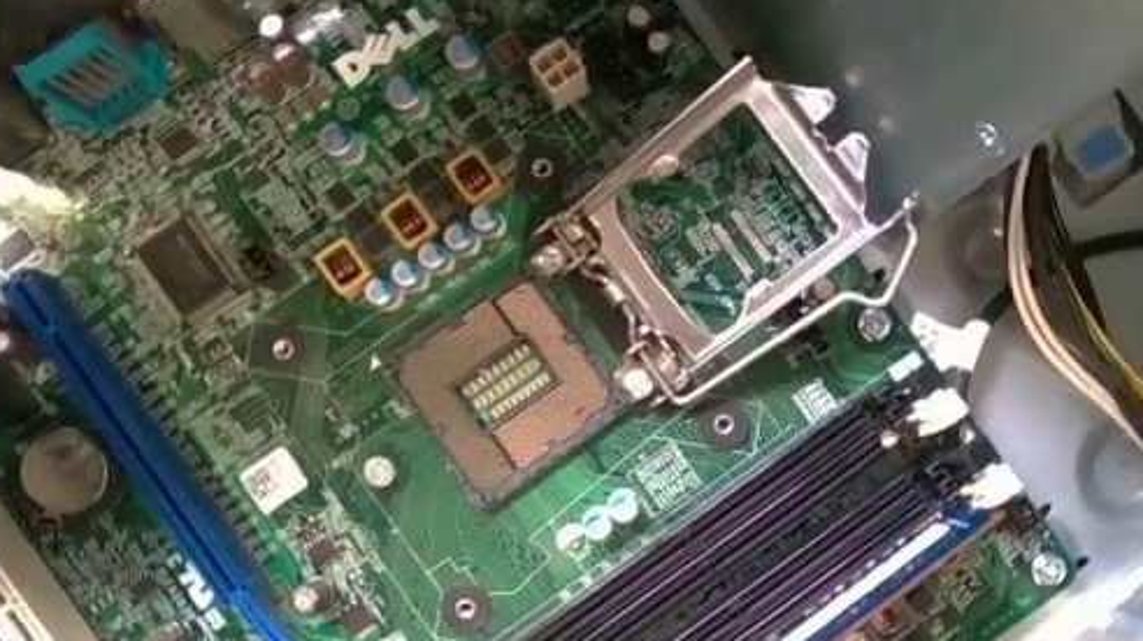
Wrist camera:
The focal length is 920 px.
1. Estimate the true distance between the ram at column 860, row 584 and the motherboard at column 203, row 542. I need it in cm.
14.7
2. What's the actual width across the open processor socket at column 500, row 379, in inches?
1.6
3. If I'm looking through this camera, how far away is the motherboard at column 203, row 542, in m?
0.206
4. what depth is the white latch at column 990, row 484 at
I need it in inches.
8.0
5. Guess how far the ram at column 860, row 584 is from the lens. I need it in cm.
19.8
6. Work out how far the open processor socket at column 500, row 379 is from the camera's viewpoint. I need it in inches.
8.6
